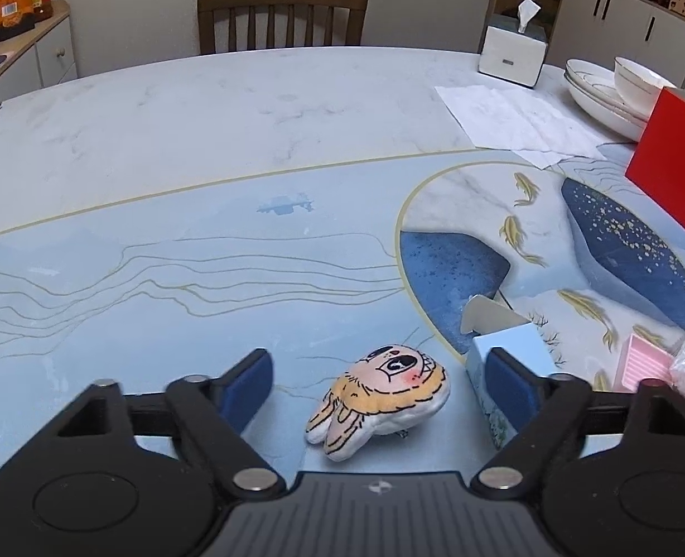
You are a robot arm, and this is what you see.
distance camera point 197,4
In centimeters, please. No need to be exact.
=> I'd say 86 centimeters.
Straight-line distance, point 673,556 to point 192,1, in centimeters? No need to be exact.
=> Around 122 centimeters.
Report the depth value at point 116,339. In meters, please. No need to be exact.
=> Estimated at 0.19 meters.
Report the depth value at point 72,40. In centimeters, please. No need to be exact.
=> Its depth is about 81 centimeters.
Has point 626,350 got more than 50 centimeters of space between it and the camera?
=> Nope.
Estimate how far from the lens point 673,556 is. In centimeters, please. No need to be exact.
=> It's roughly 3 centimeters from the lens.
